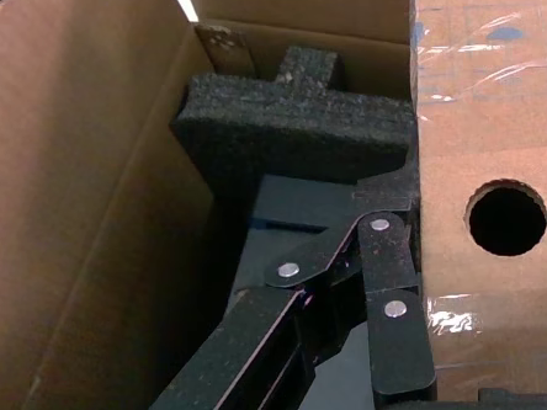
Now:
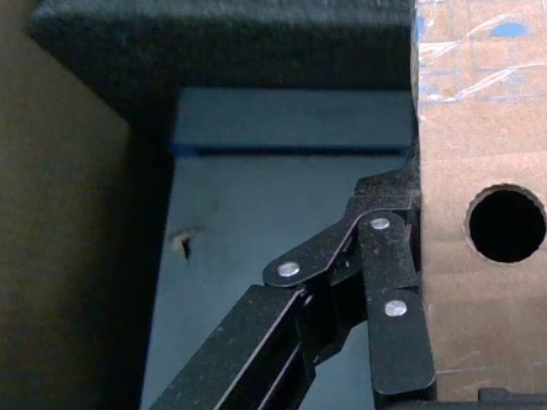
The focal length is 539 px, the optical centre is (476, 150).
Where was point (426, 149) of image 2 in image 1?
moved
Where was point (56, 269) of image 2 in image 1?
[151, 305]
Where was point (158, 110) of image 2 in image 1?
[241, 188]
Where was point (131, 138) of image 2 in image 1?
[215, 207]
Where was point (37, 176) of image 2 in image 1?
[154, 232]
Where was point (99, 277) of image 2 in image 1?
[175, 317]
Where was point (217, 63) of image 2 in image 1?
[296, 160]
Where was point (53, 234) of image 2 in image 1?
[154, 278]
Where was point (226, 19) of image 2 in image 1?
[311, 131]
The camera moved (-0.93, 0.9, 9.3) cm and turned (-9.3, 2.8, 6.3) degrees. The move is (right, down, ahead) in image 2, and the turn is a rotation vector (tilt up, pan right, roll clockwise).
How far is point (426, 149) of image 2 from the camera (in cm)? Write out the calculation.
Same point in image 1: it moved, so can't triangulate
Depth by eye: about 13.1 cm
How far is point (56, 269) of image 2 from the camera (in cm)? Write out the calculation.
Same point in image 1: (151, 305)
Lens distortion: too large to triangulate
Depth by eye: about 30.3 cm
